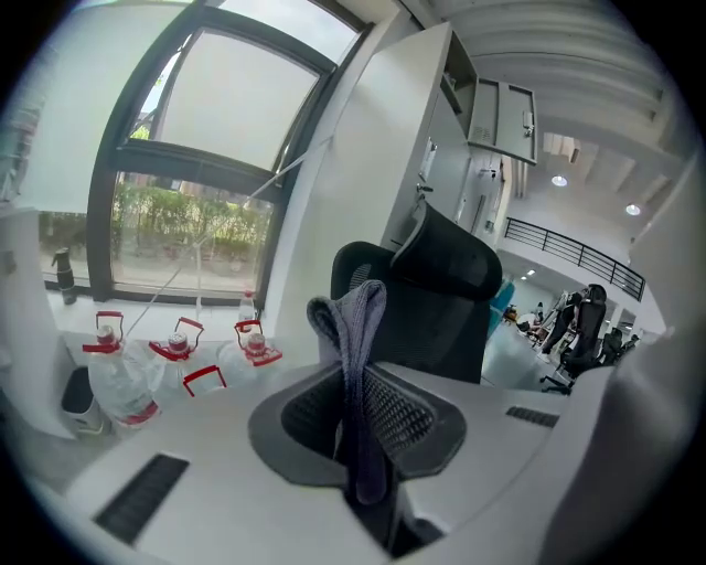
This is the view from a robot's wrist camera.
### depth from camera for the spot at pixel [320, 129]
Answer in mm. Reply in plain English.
Along the camera's viewing axis, the spot at pixel [320, 129] is 657 mm out.

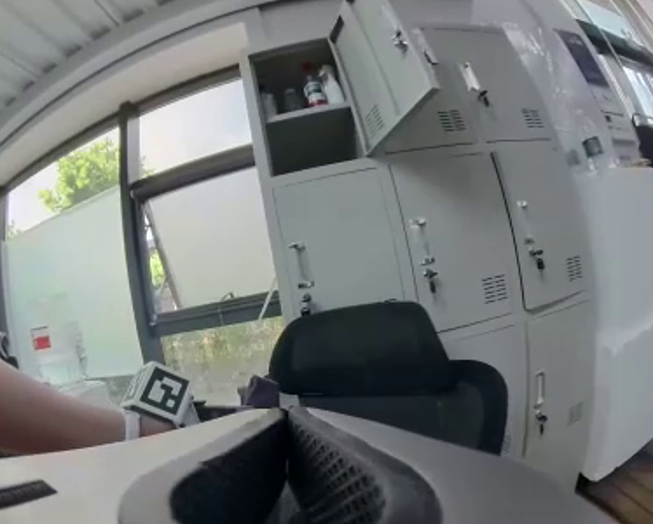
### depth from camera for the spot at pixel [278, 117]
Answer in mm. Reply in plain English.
Along the camera's viewing axis, the spot at pixel [278, 117] is 725 mm out.

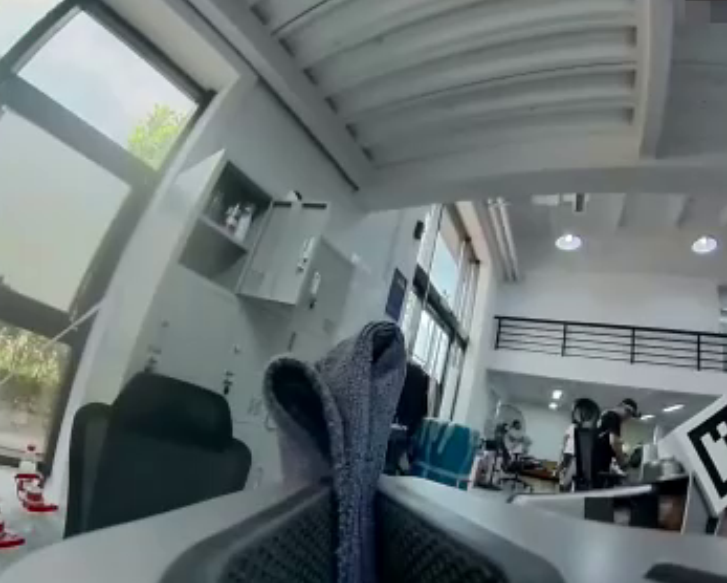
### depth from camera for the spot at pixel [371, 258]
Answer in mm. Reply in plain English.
Along the camera's viewing axis, the spot at pixel [371, 258] is 2854 mm out.

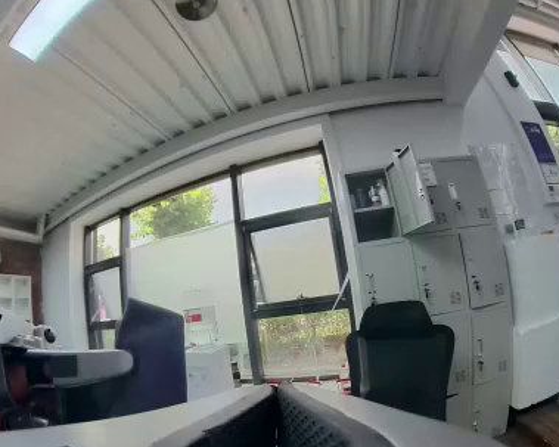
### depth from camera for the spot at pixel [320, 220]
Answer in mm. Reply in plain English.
Along the camera's viewing axis, the spot at pixel [320, 220] is 2175 mm out.

